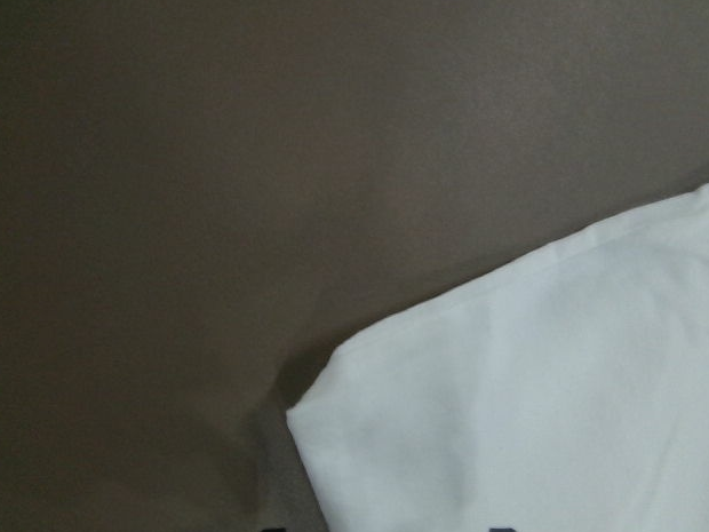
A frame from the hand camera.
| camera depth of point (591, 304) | 0.190 m. |
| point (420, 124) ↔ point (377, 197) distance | 0.028 m. |
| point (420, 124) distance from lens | 0.172 m. |
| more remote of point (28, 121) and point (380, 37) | Point (380, 37). |
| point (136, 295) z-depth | 0.147 m. |
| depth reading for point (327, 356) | 0.166 m. |
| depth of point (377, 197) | 0.168 m. |
